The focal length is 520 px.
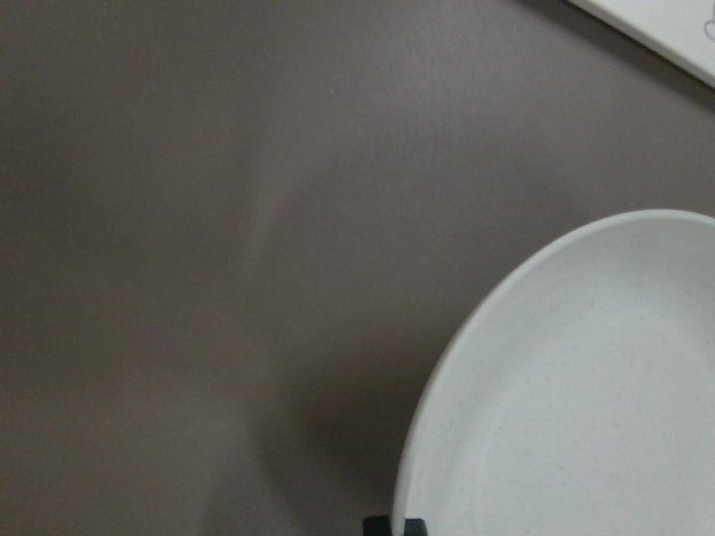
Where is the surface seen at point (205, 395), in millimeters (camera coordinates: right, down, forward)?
(-62, 51, 210)

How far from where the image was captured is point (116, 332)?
20.1cm

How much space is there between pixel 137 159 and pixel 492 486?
7.14 inches

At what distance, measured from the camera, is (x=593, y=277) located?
0.185 m

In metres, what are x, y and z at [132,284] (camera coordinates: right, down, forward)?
(-0.088, 0.005, 0.203)

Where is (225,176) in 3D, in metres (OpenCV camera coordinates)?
(-0.055, -0.039, 0.217)

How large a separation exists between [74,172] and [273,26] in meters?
0.103

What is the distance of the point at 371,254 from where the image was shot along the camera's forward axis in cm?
23.7

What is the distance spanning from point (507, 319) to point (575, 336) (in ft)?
0.115

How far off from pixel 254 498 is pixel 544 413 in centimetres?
12.1

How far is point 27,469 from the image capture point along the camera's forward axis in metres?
0.189

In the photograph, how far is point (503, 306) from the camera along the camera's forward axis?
0.171m

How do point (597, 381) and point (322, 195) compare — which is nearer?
point (597, 381)

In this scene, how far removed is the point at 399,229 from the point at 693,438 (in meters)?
0.148

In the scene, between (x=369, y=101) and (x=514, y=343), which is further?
(x=369, y=101)

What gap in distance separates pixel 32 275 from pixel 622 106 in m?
0.302

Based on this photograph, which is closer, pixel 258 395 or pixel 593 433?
pixel 593 433

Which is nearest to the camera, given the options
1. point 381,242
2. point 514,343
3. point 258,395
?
point 514,343

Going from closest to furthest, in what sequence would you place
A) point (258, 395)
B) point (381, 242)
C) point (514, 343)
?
point (514, 343) < point (258, 395) < point (381, 242)

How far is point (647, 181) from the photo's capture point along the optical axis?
29.6 centimetres

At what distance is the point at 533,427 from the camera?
186mm

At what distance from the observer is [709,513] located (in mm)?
210

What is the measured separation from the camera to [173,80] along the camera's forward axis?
21.2 centimetres
